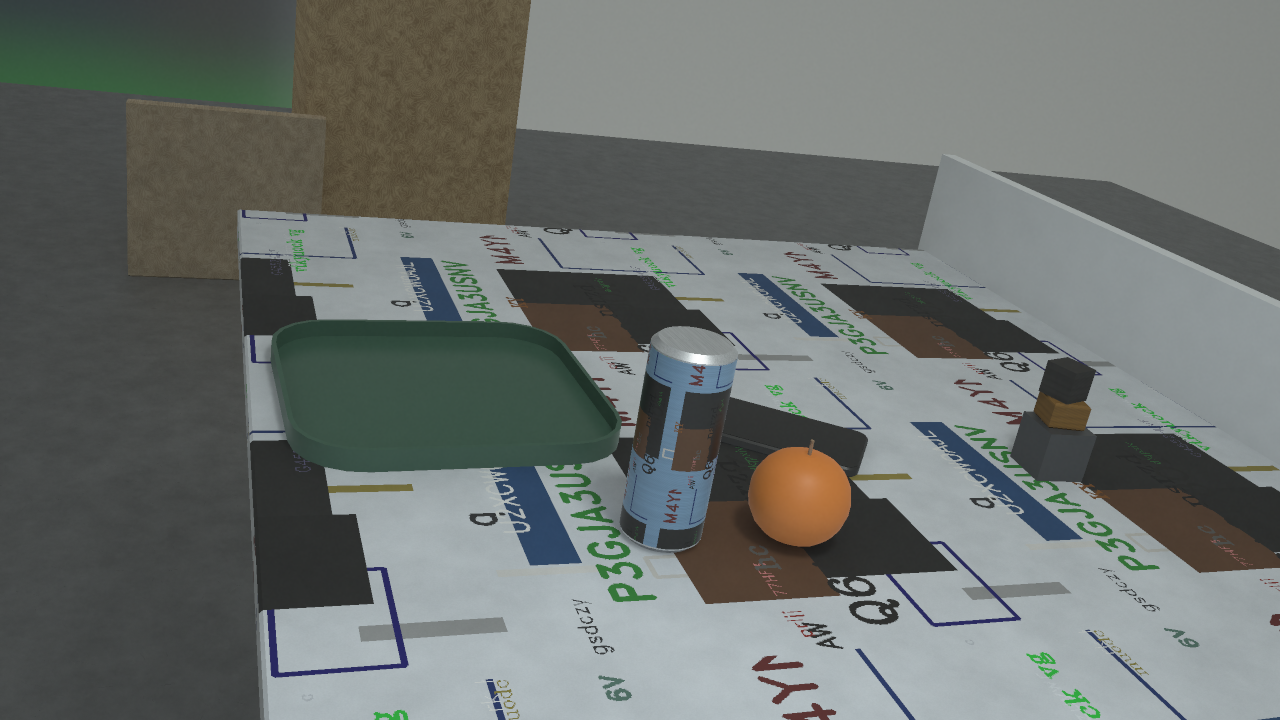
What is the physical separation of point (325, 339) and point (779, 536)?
418 millimetres

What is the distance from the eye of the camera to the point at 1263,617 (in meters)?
0.758

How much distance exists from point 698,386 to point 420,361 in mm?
328

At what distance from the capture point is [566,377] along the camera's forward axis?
93.7 cm

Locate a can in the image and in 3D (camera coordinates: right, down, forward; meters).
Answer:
(677,437), at (0.022, 0.046, 0.681)

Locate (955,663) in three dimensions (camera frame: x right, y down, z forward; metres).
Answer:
(0.179, 0.172, 0.654)

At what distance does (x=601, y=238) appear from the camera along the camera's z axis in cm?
133.6

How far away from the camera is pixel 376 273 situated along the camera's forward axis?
1.105 meters

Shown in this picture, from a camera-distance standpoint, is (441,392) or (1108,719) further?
(441,392)

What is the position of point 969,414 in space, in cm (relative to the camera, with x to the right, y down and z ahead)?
(28.9, 4.8, 100.8)

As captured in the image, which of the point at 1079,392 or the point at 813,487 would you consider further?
the point at 1079,392

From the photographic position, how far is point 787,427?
90.1 centimetres

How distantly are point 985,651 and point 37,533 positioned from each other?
166.4 centimetres

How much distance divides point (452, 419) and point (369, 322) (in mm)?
161

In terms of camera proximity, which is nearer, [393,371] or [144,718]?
[393,371]

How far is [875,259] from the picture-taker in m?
1.440

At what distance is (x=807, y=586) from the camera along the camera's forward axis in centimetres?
70.5

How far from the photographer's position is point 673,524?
0.703 meters

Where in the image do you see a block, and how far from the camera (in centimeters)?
(1051, 450), 89.3 centimeters
